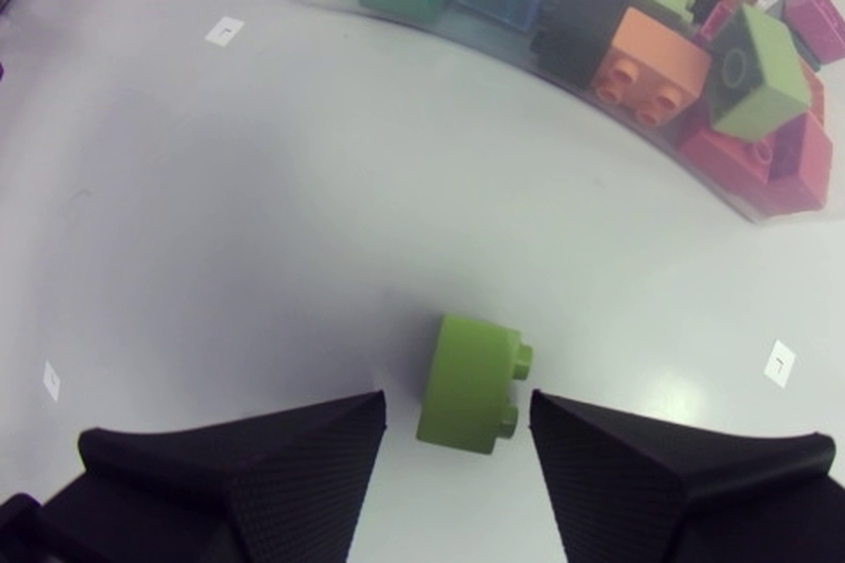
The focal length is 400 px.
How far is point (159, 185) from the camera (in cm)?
12.6
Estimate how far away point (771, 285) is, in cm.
12.5
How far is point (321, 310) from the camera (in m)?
0.124
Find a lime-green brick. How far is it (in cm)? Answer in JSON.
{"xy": [470, 382], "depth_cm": 9.4}
